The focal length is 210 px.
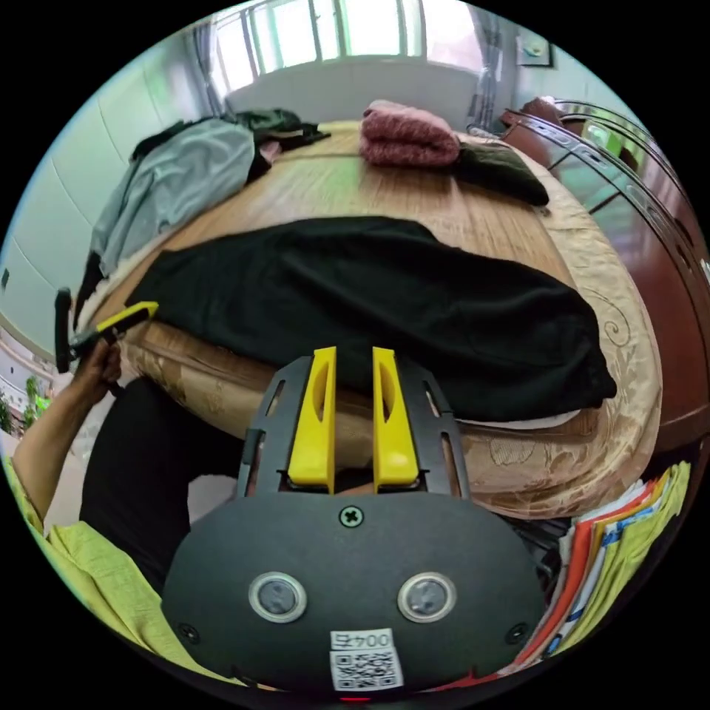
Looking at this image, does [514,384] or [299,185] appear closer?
[514,384]

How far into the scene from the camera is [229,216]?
0.523 m

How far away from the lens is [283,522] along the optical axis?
1.70 inches

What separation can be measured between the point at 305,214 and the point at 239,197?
402 mm

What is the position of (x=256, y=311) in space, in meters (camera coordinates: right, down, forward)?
(-0.166, -0.084, 0.333)

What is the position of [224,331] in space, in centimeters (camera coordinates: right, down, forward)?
(-21.8, -4.9, 31.5)

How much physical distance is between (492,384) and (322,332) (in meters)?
0.264

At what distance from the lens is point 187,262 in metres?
0.426

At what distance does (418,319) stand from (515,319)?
0.181m

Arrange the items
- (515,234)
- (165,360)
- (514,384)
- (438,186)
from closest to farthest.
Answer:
(514,384)
(165,360)
(515,234)
(438,186)

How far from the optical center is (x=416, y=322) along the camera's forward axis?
12.17 inches

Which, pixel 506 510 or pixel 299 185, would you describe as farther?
pixel 299 185

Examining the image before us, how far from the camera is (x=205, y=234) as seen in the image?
1.642 feet

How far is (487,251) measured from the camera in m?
0.390

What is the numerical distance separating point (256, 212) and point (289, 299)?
1.419 ft

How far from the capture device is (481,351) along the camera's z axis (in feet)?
0.906

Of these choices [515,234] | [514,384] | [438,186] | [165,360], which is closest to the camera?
[514,384]

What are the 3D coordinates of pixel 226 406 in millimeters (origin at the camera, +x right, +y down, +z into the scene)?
(-206, 76, 301)

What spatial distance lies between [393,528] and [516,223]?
799 millimetres

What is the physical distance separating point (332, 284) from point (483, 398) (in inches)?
11.58

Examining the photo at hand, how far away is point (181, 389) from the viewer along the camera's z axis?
330 mm

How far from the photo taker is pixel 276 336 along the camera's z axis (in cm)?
30.6
